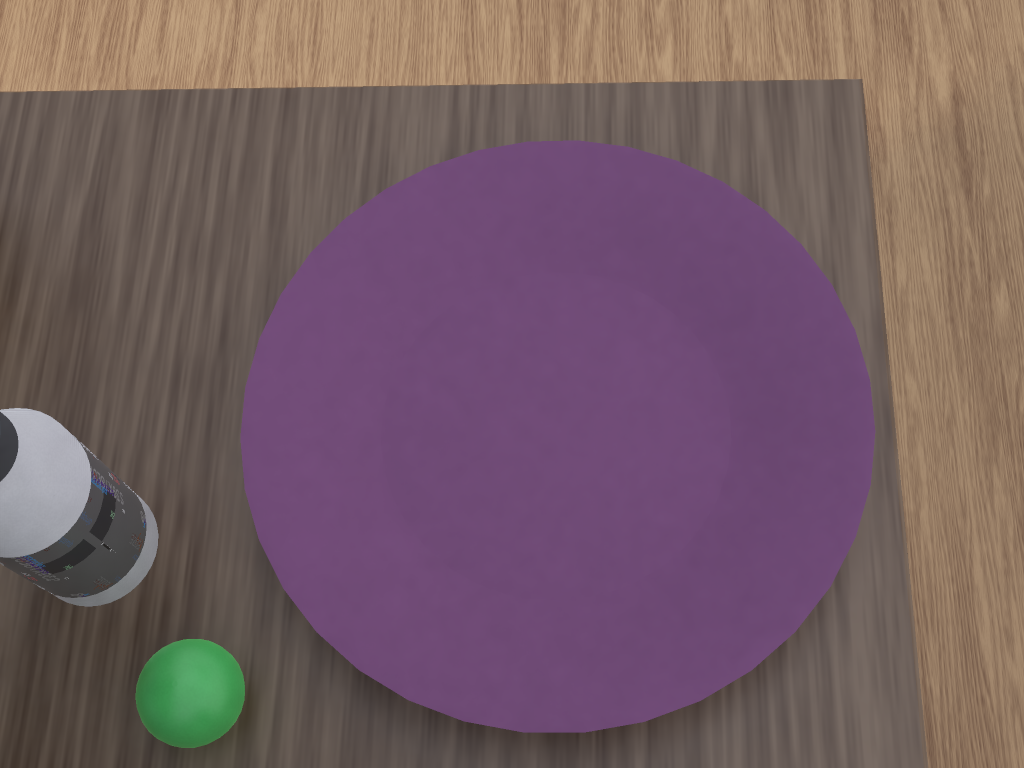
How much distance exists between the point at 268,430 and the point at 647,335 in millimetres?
158

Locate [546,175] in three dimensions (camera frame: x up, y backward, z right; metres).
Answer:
(0.088, -0.541, 0.015)

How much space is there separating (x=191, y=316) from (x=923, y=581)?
1.049 m

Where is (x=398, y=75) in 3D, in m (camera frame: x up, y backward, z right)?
(0.405, -1.682, -0.149)

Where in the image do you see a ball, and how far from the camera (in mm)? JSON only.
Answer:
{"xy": [190, 693], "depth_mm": 448}

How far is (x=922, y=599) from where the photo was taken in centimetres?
137.9

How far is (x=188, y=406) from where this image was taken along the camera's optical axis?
1.744 ft

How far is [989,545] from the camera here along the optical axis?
1.397 meters

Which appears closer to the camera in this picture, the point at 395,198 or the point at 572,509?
the point at 572,509

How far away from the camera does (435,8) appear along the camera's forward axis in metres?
1.720

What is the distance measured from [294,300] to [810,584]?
0.757 ft

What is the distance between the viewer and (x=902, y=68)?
163.9 cm

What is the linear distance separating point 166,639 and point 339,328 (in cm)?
14.0

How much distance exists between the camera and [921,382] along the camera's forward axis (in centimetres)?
147.4

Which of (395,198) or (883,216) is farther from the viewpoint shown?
(883,216)

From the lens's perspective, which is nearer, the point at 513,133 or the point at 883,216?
the point at 513,133

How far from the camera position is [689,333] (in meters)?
0.526

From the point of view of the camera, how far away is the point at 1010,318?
149.8cm
